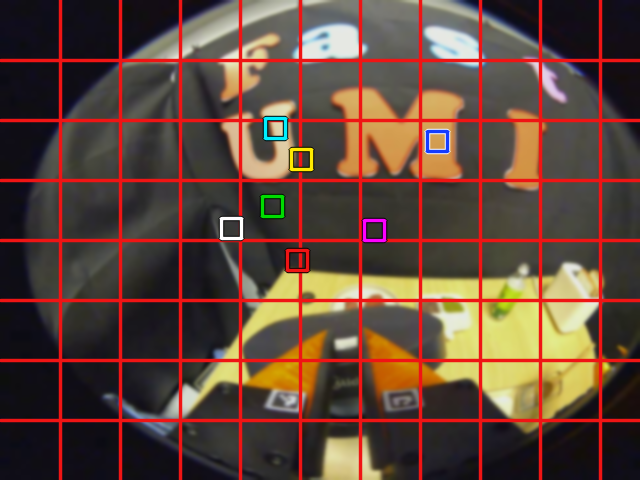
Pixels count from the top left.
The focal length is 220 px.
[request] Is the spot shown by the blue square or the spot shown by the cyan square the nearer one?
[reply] The spot shown by the blue square.
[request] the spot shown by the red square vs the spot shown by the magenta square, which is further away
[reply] The spot shown by the red square.
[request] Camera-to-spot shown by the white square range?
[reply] 988 mm.
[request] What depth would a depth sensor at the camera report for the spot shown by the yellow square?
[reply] 645 mm.
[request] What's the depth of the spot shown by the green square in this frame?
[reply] 793 mm.
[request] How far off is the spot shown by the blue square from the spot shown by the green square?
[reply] 620 mm.
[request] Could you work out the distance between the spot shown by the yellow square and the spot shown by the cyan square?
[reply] 161 mm.
